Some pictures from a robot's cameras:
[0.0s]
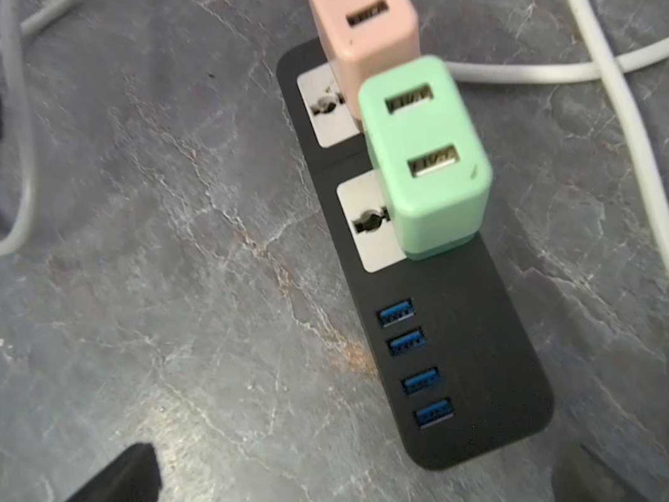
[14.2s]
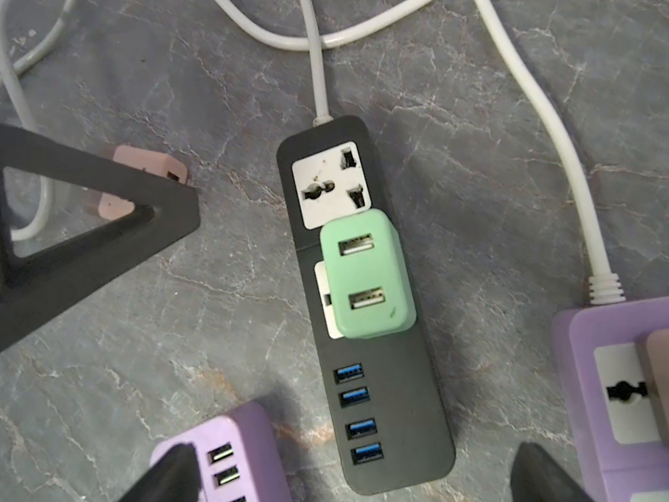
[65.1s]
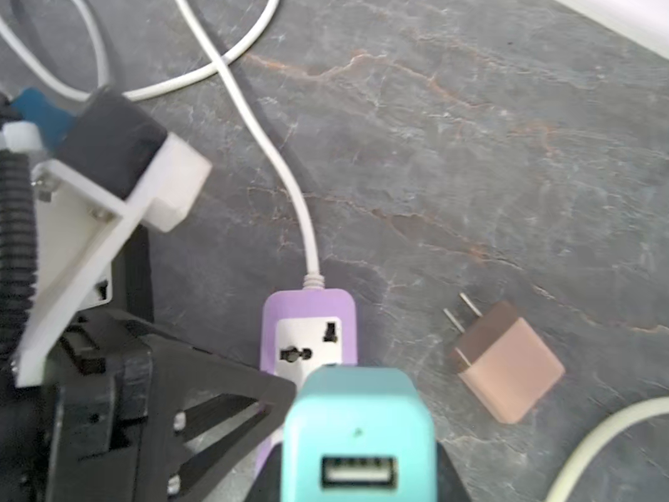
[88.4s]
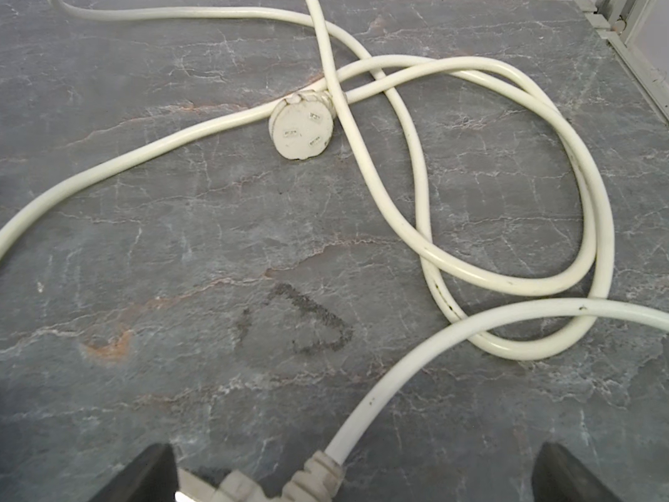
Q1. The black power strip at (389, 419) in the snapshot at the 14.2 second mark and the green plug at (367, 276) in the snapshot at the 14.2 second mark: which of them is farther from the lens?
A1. The black power strip is the farther one.

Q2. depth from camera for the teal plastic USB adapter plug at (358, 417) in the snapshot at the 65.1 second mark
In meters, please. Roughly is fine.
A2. Roughly 0.07 m from the viewpoint.

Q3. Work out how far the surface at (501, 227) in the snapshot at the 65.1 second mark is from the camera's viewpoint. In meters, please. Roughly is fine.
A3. It's 0.26 m away.

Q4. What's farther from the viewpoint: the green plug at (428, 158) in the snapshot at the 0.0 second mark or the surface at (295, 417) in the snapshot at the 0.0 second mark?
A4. The surface at (295, 417) in the snapshot at the 0.0 second mark is the more distant one.

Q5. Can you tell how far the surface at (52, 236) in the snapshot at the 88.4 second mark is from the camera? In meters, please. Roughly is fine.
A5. It's 0.21 m away.

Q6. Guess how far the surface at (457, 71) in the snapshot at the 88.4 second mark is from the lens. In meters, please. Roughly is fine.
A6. 0.28 m.

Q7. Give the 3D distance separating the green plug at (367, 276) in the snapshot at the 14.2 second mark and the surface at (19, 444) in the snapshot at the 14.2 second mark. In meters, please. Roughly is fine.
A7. 0.25 m or so.

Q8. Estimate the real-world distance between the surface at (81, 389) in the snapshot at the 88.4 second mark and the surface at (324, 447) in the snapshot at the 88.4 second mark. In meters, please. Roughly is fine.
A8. Straight line: 0.10 m.

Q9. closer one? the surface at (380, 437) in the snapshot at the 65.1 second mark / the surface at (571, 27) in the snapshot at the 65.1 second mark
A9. Should be the surface at (380, 437) in the snapshot at the 65.1 second mark.

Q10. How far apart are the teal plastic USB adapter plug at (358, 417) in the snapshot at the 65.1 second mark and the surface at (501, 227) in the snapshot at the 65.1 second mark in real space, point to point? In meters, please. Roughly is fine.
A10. ~0.22 m

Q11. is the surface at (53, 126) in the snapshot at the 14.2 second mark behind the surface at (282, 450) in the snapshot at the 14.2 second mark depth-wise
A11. yes

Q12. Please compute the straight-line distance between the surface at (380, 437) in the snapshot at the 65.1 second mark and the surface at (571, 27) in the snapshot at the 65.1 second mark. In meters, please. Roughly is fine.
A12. Looks like 0.35 m.

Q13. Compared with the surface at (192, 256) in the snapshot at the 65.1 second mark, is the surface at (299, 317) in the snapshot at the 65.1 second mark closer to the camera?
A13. yes

